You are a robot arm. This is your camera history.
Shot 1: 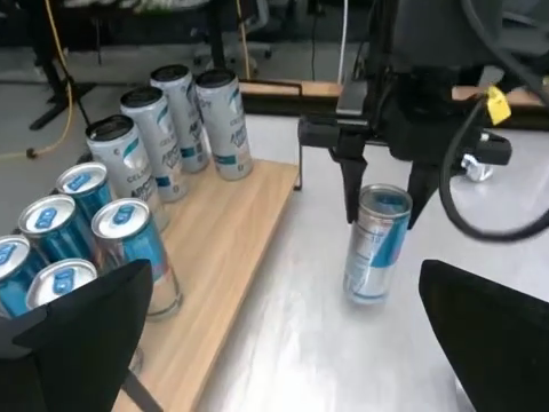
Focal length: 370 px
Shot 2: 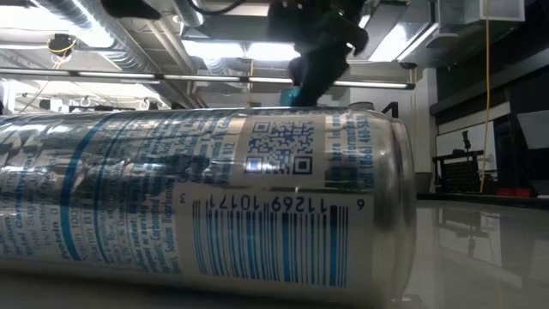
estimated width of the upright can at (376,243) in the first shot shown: 0.049 m
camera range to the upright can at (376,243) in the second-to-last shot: 0.363 m
